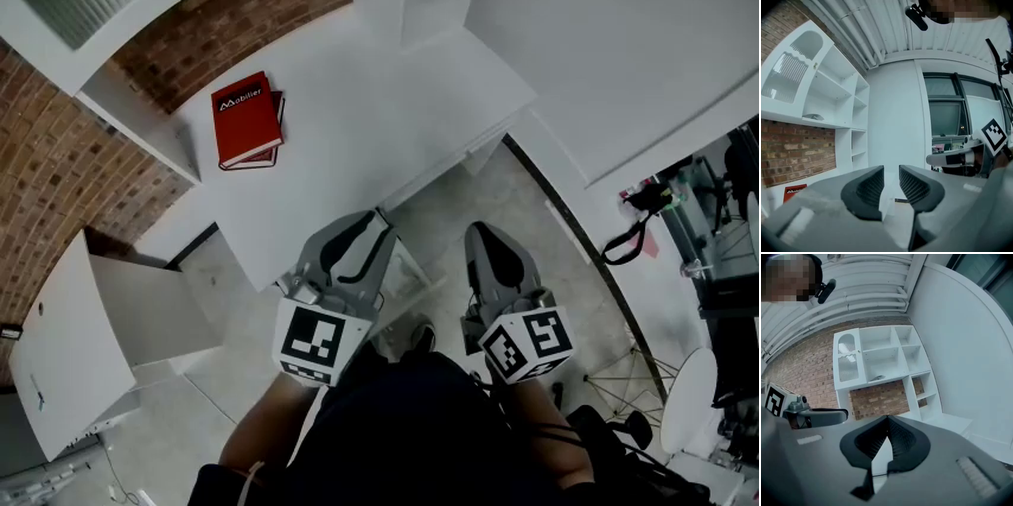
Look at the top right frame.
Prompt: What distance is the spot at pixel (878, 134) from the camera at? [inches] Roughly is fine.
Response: 46 in

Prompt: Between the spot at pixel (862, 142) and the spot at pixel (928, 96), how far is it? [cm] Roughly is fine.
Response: 139 cm

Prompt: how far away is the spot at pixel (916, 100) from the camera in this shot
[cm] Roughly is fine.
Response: 108 cm

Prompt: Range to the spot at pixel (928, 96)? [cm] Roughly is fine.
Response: 126 cm

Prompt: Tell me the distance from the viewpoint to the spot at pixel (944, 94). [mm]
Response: 1311 mm

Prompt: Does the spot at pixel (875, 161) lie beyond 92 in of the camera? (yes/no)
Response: no

